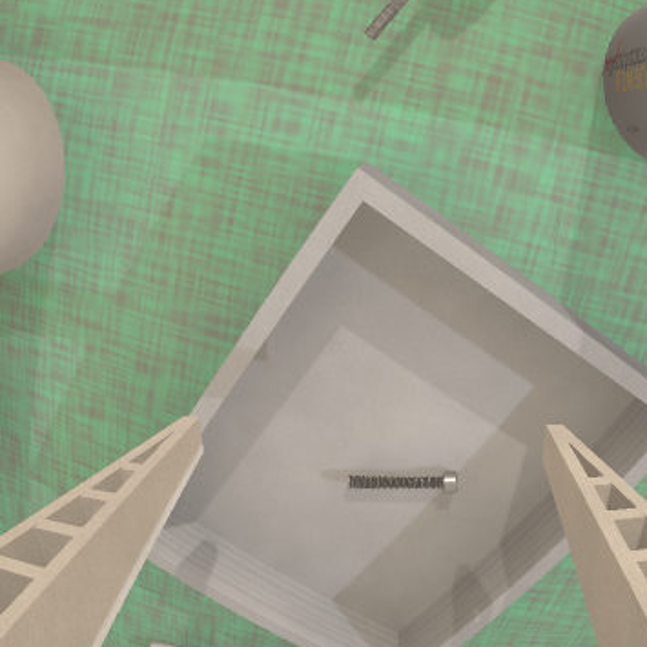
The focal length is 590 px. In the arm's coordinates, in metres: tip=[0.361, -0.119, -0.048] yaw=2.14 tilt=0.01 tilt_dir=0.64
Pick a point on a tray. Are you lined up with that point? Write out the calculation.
Tray: pixel (398, 407)
Spot straight below the gripper: (380, 366)
Offset right in the picture ≈ 0.005 m
Offset up in the picture ≈ -0.014 m
Picture right, in the arm's axes = (cos(yaw), sin(yaw)) = (cos(2.14), sin(2.14)) = (-0.539, 0.842)
Picture up, in the arm's axes = (-sin(yaw), cos(yaw)) = (-0.842, -0.539)
Move = offset right × picture right + offset up × picture up = 0.005 × (-0.539, 0.842) + (-0.014) × (-0.842, -0.539) = (0.009, 0.012) m
Target = tip + move = (0.361, -0.119) + (0.009, 0.012) = (0.370, -0.107) m
Distance to move = √(0.009² + 0.012²) = 0.015 m
Lined up (within 0.02 m)? 0.015 < 0.02, so yes
